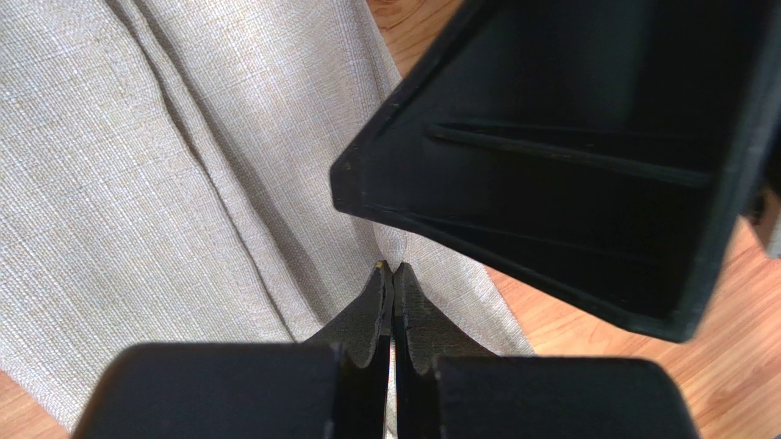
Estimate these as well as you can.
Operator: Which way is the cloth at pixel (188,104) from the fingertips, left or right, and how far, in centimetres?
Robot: 6.8 centimetres left
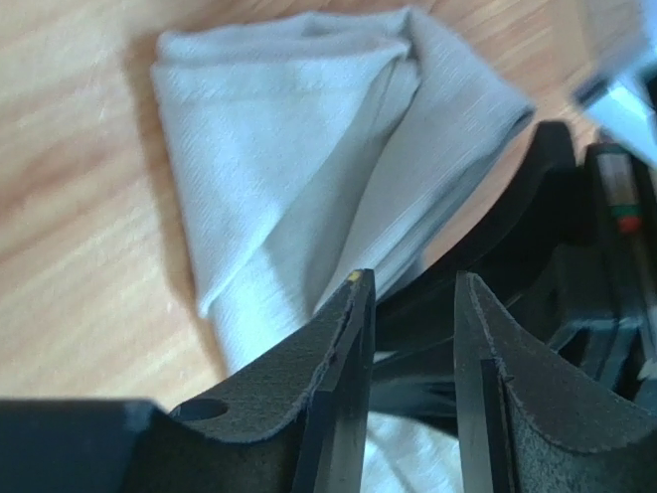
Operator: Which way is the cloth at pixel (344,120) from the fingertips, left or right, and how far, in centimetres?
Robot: 2.7 centimetres left
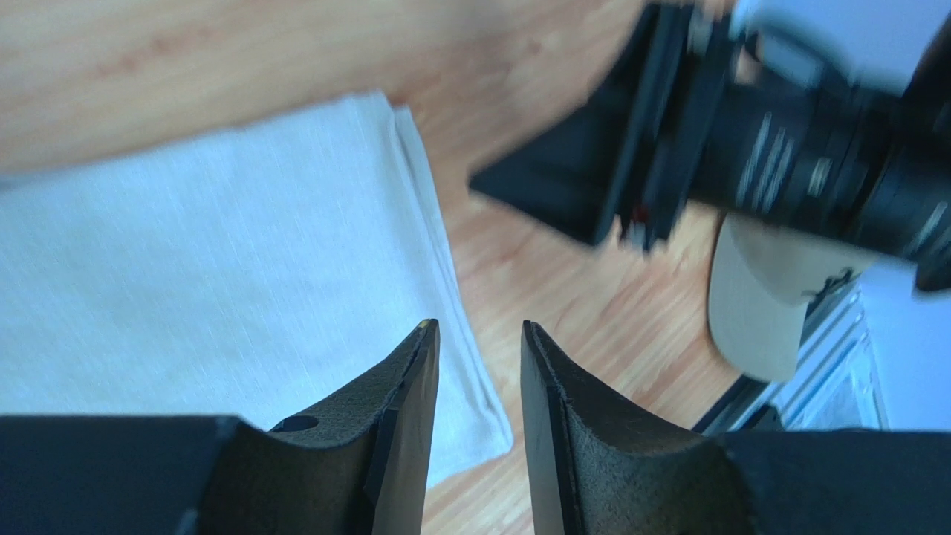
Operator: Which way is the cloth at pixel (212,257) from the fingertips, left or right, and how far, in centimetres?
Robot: 14.3 centimetres left
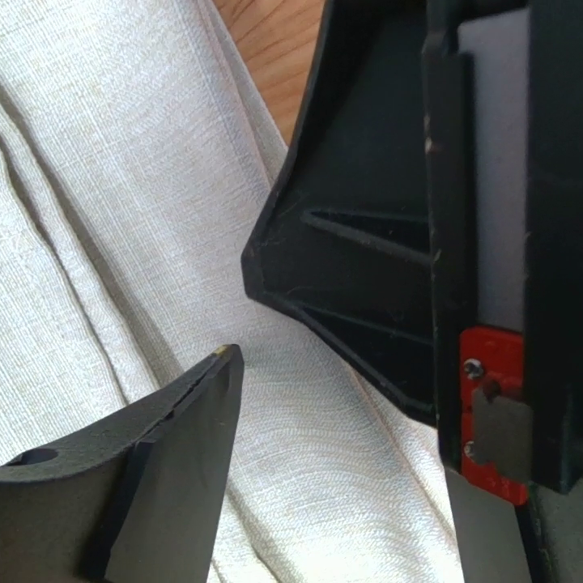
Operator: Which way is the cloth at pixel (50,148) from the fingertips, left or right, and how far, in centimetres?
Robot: 8.5 centimetres left
